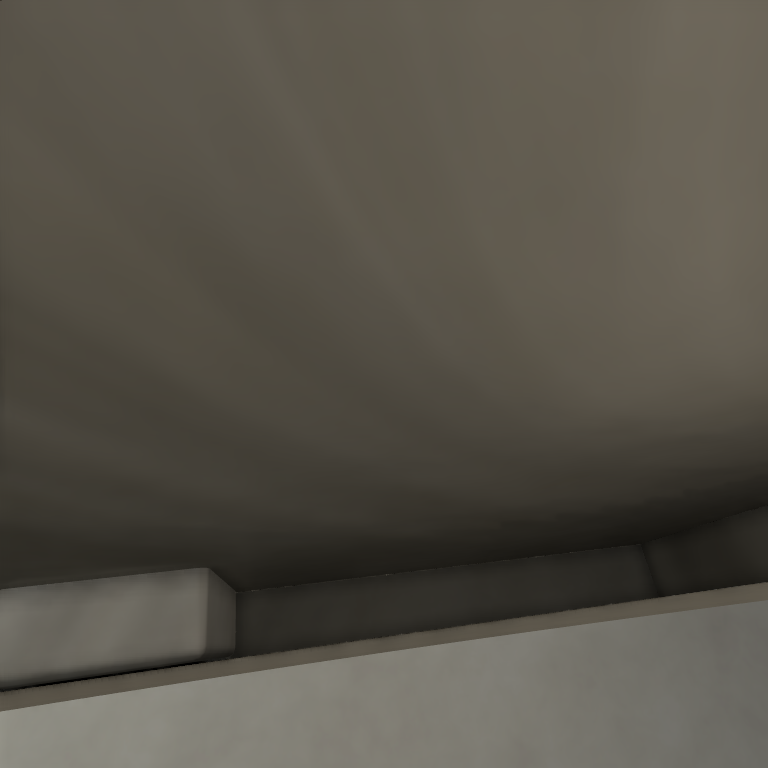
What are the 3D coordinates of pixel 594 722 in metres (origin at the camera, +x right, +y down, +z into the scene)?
(0.533, 0.857, 1.245)

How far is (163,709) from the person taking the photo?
3.707 feet

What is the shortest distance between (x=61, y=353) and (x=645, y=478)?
27.73 inches

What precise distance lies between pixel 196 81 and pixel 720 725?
177.0cm

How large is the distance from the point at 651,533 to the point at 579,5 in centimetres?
140.3

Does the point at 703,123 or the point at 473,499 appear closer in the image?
the point at 703,123

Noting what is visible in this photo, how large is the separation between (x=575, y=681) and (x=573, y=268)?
1.392 meters

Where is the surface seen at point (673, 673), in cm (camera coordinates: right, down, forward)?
(78.2, 78.2, 132.7)

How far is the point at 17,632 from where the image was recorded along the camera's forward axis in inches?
31.03

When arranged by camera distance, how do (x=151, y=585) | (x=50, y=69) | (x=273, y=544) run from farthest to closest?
1. (x=151, y=585)
2. (x=273, y=544)
3. (x=50, y=69)

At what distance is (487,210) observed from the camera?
0.203 metres

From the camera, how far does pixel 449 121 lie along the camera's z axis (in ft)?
0.540

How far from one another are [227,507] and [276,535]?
0.606ft

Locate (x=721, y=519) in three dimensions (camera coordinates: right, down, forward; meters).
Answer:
(0.822, 0.330, 1.198)

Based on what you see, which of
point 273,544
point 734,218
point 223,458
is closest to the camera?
point 734,218

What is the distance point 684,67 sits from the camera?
6.24 inches

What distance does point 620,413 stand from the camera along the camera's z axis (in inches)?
17.32

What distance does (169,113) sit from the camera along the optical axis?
150mm

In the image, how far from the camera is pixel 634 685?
129.9 centimetres

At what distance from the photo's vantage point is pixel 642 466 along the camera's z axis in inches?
24.61

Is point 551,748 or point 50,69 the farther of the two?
point 551,748

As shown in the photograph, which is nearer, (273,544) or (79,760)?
(273,544)

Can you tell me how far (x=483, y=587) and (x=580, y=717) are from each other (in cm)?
37.7
